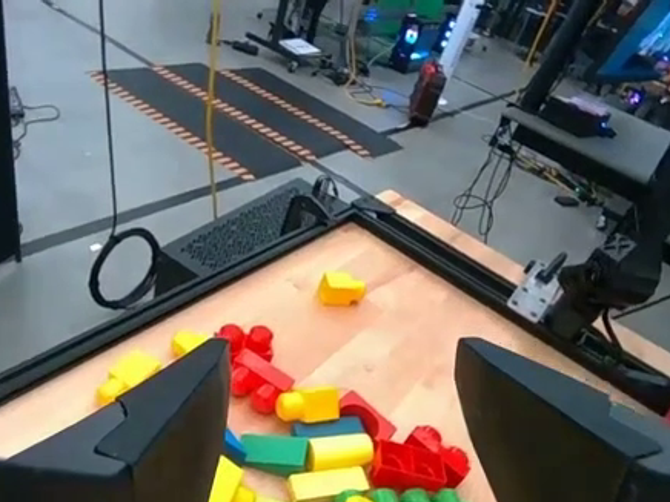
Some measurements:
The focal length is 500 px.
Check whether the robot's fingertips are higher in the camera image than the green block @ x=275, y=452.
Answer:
yes
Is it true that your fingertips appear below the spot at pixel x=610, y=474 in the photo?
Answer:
no
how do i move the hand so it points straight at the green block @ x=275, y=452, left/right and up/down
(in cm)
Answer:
left by 2.8 cm, down by 24.4 cm
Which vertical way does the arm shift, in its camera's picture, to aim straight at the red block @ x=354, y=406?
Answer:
down
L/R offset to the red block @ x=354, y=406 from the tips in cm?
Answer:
right by 4.9 cm
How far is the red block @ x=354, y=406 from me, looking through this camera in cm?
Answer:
50.5 cm
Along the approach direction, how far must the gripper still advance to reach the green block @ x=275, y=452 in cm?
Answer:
27.4 cm
